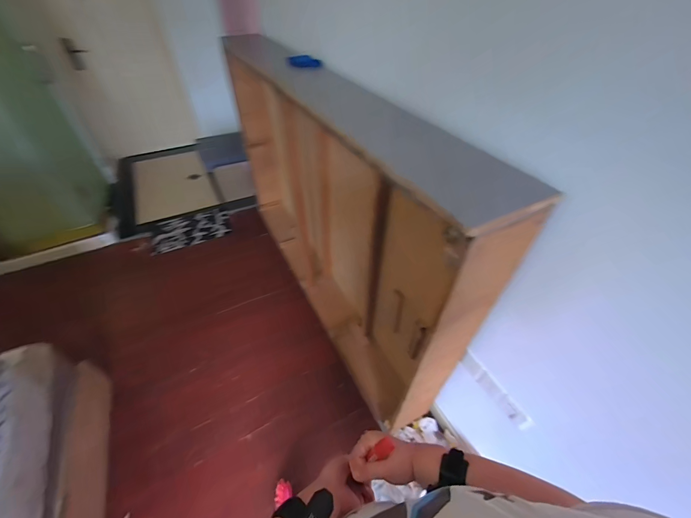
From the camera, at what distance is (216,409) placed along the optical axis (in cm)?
159.9

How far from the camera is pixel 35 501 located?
835 millimetres

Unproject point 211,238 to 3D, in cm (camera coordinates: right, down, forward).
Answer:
(-106.6, -16.3, 233.4)

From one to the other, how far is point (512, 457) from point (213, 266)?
187.9 centimetres

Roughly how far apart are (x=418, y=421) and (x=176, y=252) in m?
1.88

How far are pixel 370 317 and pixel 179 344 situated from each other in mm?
1096

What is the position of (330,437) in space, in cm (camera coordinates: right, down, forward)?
(-8.9, 106.9, 174.7)

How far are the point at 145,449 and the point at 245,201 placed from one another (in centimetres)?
182.1

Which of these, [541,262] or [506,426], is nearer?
[541,262]

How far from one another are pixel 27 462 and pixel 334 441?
132.6 cm

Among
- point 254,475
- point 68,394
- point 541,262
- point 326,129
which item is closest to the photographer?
point 541,262

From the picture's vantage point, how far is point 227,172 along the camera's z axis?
7.861 ft

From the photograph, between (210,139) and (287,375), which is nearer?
(287,375)

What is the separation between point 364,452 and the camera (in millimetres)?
476

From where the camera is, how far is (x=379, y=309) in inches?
55.78

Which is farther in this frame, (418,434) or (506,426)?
(418,434)

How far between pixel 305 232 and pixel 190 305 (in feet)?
2.74

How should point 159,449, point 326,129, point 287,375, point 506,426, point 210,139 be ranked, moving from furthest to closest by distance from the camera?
point 210,139, point 287,375, point 159,449, point 506,426, point 326,129

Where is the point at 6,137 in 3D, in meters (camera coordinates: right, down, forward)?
(-1.855, -0.663, 1.600)

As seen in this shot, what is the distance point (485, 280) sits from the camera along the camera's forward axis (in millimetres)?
778

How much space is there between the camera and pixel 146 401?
4.710 ft

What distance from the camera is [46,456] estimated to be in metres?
0.95

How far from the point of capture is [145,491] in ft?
4.09
